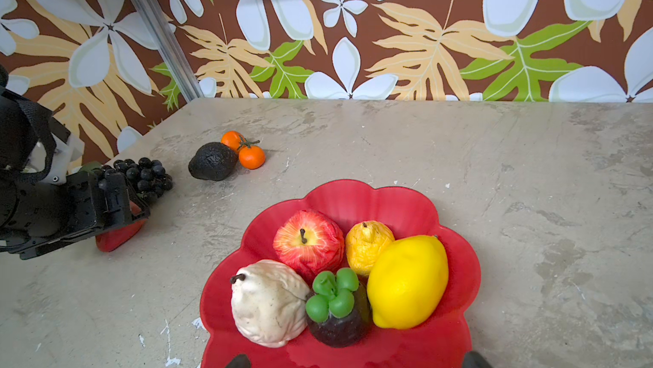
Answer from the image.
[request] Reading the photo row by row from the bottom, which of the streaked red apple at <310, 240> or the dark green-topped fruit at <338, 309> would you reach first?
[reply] the dark green-topped fruit
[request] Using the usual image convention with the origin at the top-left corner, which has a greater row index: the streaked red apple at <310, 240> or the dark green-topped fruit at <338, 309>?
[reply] the dark green-topped fruit
